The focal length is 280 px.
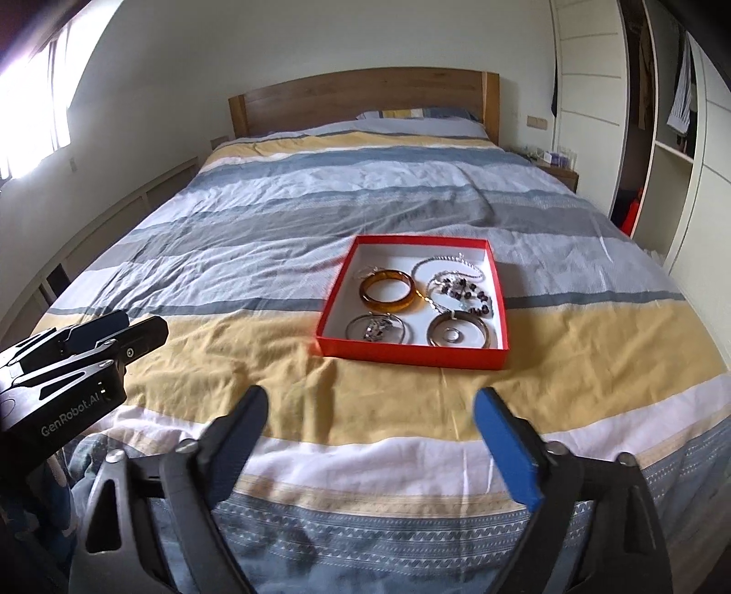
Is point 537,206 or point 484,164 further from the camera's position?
point 484,164

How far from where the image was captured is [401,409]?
0.26m

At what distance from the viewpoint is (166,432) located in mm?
219

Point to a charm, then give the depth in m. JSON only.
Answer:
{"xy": [376, 329], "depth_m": 0.334}

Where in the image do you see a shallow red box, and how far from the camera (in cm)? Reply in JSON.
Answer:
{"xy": [411, 355], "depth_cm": 28.3}

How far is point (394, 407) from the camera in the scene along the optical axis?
258 millimetres

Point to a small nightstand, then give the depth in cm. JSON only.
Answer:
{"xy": [559, 171], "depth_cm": 134.1}

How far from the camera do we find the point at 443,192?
25.14 inches

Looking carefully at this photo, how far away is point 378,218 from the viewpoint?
1.803 ft

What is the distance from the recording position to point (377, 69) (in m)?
1.30

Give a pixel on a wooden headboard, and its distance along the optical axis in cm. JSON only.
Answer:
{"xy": [360, 98], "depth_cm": 144.3}

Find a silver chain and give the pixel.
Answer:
(450, 262)

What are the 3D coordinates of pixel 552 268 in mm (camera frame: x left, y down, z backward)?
(-291, -68, -383)

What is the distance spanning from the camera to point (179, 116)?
138.5cm

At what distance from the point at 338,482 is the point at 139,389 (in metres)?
0.28

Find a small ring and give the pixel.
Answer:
(459, 336)

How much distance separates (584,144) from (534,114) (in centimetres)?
47.2

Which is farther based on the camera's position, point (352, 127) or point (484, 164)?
point (352, 127)

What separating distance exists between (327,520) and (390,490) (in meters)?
0.06

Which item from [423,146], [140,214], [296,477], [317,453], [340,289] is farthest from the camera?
[140,214]

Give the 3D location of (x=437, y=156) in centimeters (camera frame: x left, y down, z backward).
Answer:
(-26.2, -61.4, -98.0)

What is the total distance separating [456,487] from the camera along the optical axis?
7.37 inches

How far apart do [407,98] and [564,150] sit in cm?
115.8
